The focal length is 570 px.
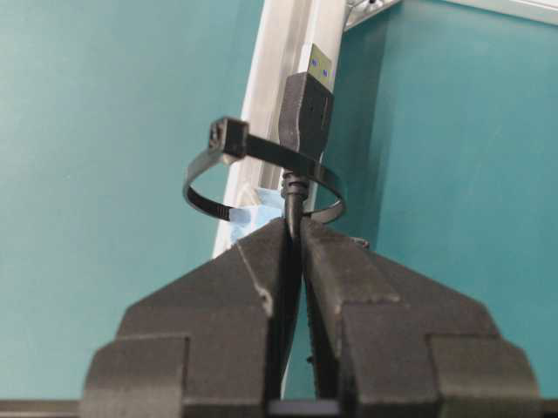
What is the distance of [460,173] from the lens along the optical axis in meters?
0.218

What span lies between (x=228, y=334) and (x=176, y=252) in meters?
0.131

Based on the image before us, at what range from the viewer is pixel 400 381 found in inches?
2.61

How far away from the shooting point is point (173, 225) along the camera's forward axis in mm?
203

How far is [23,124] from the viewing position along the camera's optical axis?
207mm

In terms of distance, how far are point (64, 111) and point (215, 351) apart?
0.545ft

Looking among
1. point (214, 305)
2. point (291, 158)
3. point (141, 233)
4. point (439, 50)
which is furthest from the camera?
point (439, 50)

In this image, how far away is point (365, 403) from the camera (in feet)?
0.210

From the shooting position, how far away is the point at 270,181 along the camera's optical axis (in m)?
0.178

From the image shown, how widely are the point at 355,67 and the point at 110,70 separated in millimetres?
95

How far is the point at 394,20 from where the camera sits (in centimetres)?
23.2

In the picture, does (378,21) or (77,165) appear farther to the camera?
(378,21)

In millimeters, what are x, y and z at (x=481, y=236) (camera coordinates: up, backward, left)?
(-7, -213, -77)

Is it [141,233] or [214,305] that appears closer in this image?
[214,305]

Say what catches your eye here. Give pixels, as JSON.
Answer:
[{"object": "wire", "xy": [295, 201]}]

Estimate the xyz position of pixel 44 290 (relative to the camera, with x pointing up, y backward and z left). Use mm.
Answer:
(-25, -194, 79)

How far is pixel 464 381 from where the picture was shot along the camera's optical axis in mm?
66

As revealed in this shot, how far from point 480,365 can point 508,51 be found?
199mm
